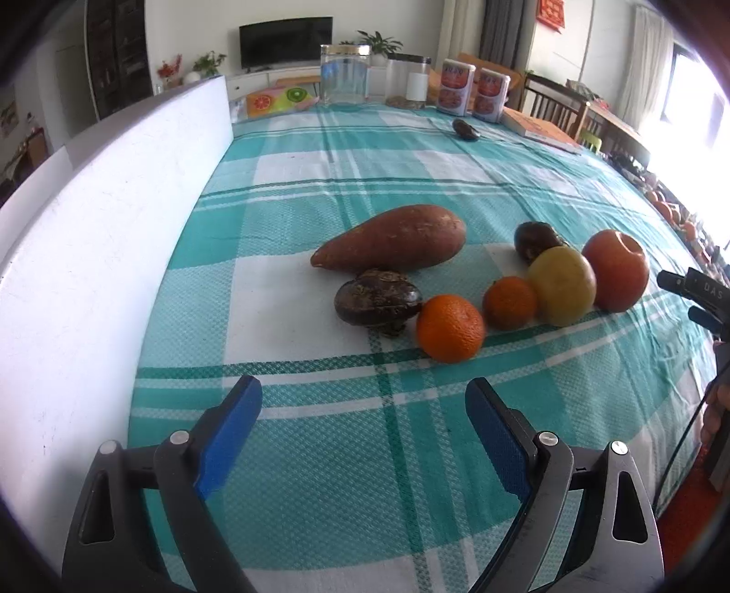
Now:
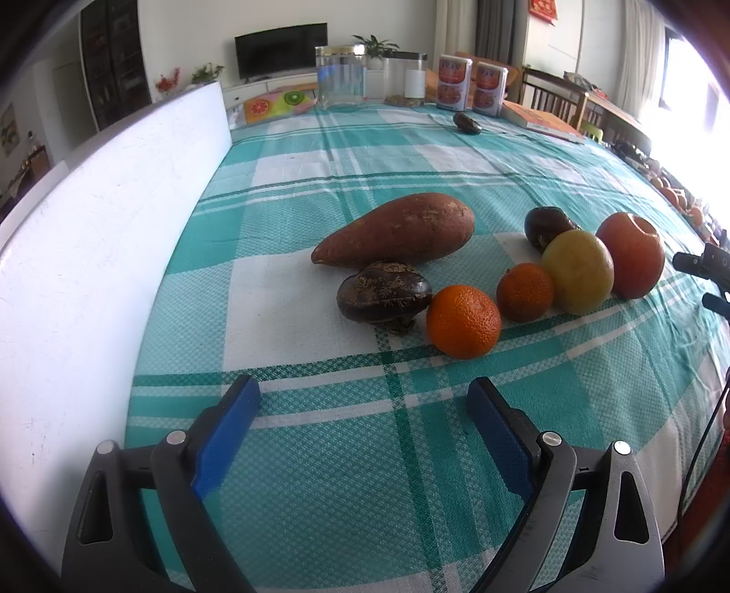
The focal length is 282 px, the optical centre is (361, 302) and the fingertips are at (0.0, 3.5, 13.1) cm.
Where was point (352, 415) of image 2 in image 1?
[345, 410]
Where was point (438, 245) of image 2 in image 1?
[431, 255]
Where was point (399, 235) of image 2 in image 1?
[394, 245]
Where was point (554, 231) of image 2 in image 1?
[541, 246]
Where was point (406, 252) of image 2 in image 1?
[400, 260]
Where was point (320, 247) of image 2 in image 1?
[320, 252]
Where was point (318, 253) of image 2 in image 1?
[317, 258]
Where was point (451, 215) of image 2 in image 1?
[445, 227]
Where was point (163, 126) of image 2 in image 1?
[169, 122]
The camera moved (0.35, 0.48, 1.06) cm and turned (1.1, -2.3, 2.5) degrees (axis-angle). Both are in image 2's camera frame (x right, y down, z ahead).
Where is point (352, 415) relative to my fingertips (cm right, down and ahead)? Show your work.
Match in image 1: (345, 410)
Lens distortion: small
With the camera's turn undone = (345, 410) rotated by (-1.1, 2.3, -2.5) degrees = (361, 416)
Disparity in x = 361 − 352 = 9 px, too small to triangulate
Depth ≈ 10.9 cm
Right of the camera ≈ -0.4 cm
Down from the camera ≈ 4.6 cm
Offset = (right, down, depth) − fingertips = (-0.4, 4.6, 10.9) − (0.0, 3.5, 13.1) = (-0.4, 1.1, -2.2) cm
If I closed now, would that point be between the fingertips? yes
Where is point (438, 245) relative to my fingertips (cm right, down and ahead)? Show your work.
Match in image 1: (431, 255)
Lens distortion: small
With the camera's turn undone = (431, 255) rotated by (-1.1, 2.3, -2.5) degrees = (441, 257)
Disparity in y = 257 − 245 = 12 px
Pixels from centre = 257 − 302 = -45 px
Depth = (focal length × move down − pixels from centre × move ahead) / disparity = (282 × 0.48 − (-45) × 1.06) / 12 = (135.36 − (-47.7)) / 12 = 183.06 / 12 = 15.3 cm
Right of the camera ≈ 4.3 cm
Down from the camera ≈ -3.2 cm
Offset = (right, down, depth) − fingertips = (4.3, -3.2, 15.3) − (0.0, 3.5, 13.1) = (4.3, -6.7, 2.2) cm
If I closed now, would that point be between the fingertips? no
